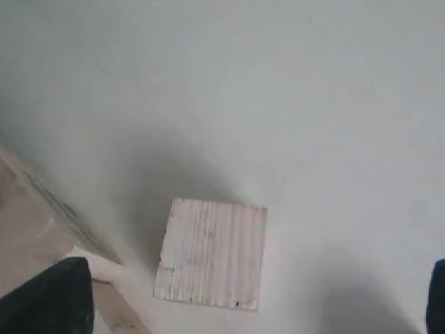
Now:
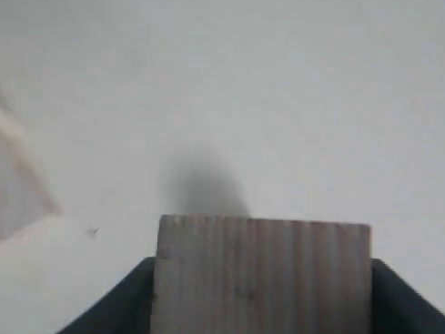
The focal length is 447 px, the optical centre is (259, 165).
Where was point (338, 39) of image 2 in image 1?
out of view
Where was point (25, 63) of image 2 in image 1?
[119, 199]
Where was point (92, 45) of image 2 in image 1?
[184, 165]
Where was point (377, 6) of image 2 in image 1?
out of view
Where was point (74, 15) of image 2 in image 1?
[161, 137]
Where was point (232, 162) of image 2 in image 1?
[368, 267]
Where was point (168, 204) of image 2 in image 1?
out of view
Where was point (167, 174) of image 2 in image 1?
[291, 297]
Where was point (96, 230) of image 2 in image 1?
out of view
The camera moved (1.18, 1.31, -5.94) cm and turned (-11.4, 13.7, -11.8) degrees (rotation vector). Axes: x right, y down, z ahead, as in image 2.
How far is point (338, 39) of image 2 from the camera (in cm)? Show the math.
In image 1: out of view, so can't triangulate
Depth ≈ 37.8 cm
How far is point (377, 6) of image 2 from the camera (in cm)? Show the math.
In image 1: out of view, so can't triangulate
Depth ≈ 39.2 cm
